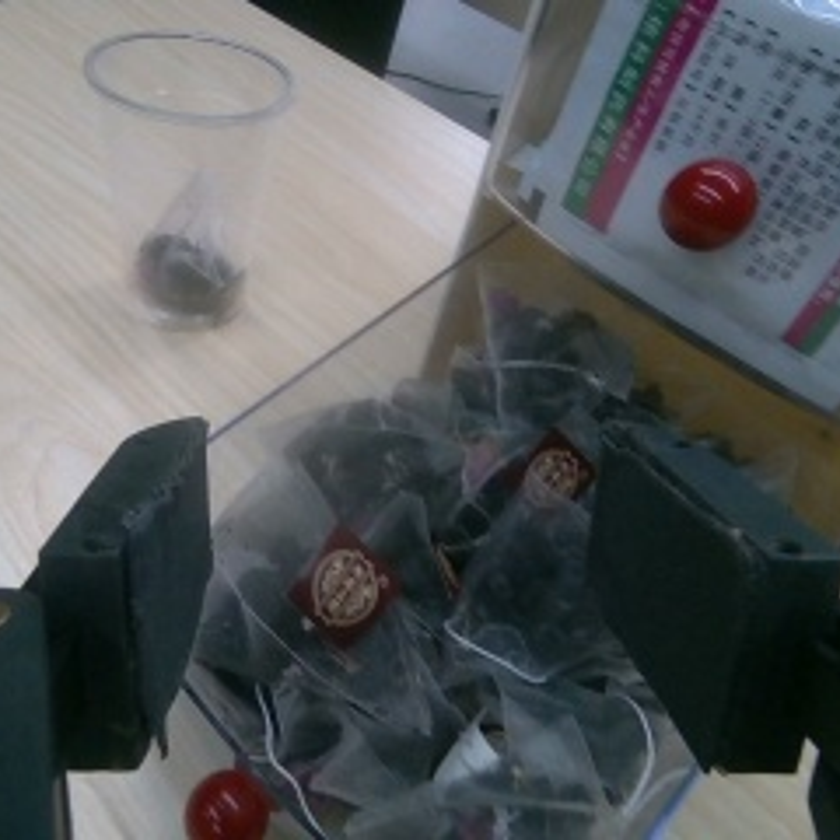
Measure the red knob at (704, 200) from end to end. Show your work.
Real size ≈ 1.6 cm
Edge pixels: (677, 173), (736, 232)
Size in pixels = √((736 − 677)² + (232 − 173)²) = 83 px
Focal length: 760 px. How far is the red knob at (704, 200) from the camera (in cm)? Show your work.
Distance from the camera = focal length × real size ÷ size in pixels = 760 × 1.6 ÷ 83 = 14.7 cm
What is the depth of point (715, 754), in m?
0.074
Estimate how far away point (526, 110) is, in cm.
18.6
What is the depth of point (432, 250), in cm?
37.6
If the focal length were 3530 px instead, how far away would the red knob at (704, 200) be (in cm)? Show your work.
Distance from the camera = focal length × real size ÷ size in pixels = 3530 × 1.6 ÷ 83 = 68.0 cm
